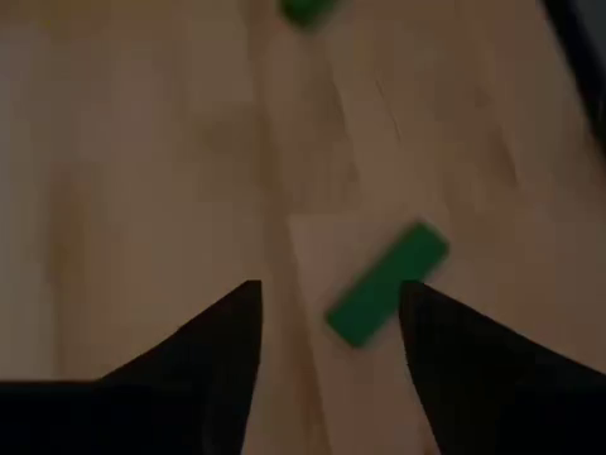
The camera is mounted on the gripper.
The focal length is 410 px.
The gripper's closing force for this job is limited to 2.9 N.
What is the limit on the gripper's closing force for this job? The closing force is limited to 2.9 N.
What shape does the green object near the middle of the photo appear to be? It appears to be a long rectangle.
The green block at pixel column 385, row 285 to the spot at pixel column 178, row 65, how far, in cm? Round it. 20 cm
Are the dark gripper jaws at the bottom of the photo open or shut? Open
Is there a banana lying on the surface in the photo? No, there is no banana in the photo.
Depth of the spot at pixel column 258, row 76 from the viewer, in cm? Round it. About 27 cm from the camera.
